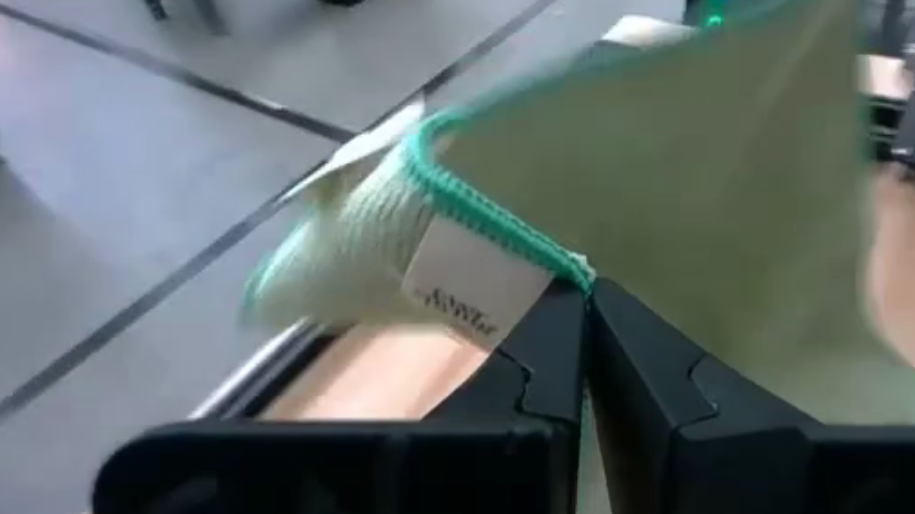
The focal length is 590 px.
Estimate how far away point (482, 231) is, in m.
0.104
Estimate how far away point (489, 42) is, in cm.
257.7
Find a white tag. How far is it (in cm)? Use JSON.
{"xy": [469, 280], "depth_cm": 10.5}
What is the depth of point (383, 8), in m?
2.992
